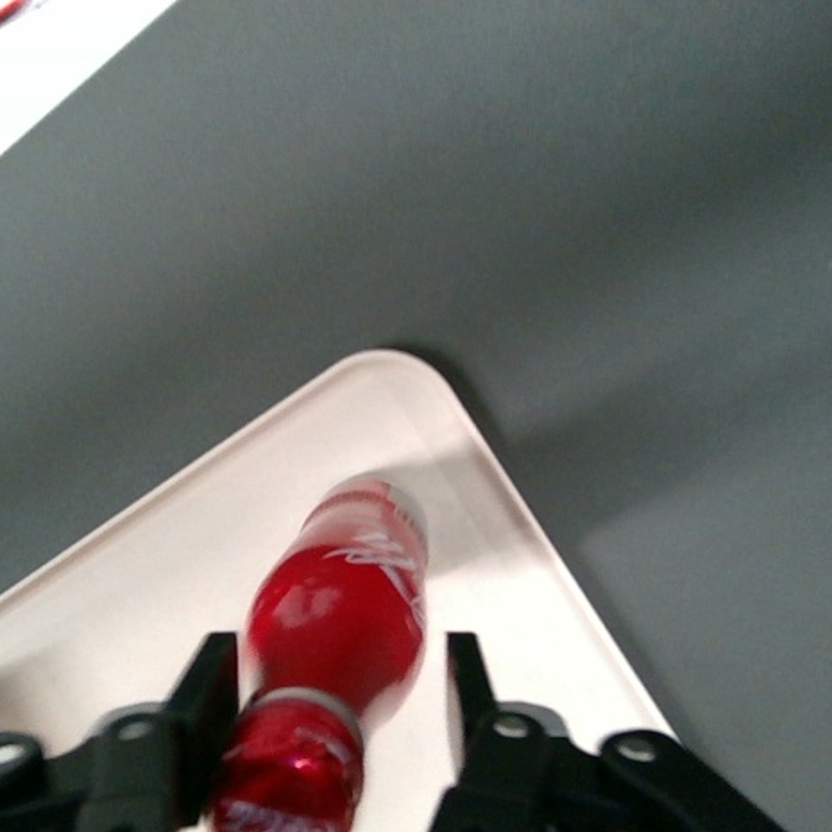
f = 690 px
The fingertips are 145 millimetres off the table.
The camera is 290 millimetres above the table.
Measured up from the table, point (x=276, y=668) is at 156 millimetres.
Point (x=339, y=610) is 138 millimetres above the table.
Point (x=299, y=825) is 189 millimetres above the table.
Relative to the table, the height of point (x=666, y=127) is 0 millimetres.
